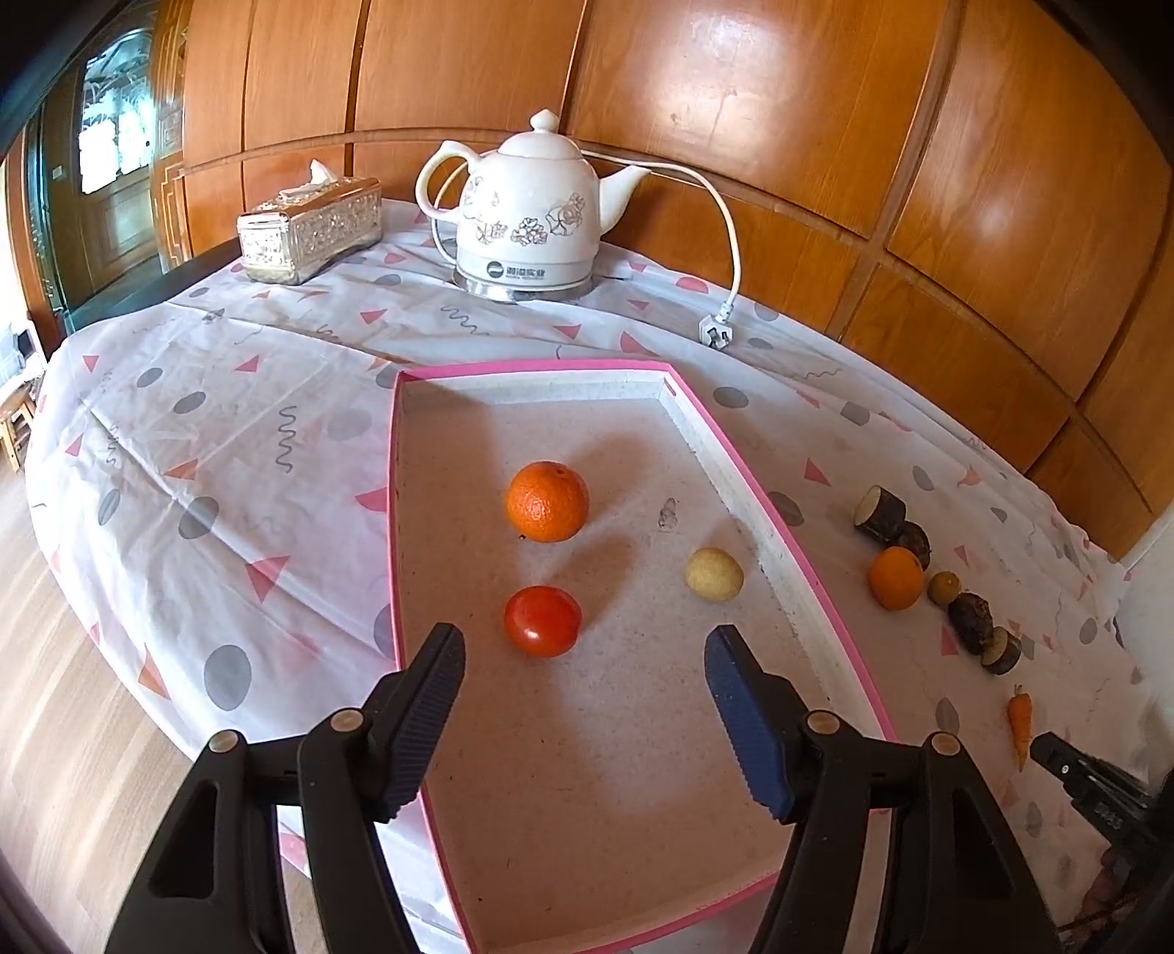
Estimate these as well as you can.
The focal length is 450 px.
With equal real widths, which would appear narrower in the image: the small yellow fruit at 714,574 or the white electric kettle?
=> The white electric kettle.
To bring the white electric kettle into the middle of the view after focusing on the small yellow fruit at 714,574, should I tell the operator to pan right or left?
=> Left.
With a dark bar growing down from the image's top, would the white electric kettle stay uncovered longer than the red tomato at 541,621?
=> No.
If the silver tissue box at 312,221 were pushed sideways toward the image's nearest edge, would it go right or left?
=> Left.
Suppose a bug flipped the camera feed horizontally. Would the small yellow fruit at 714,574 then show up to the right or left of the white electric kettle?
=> Left.
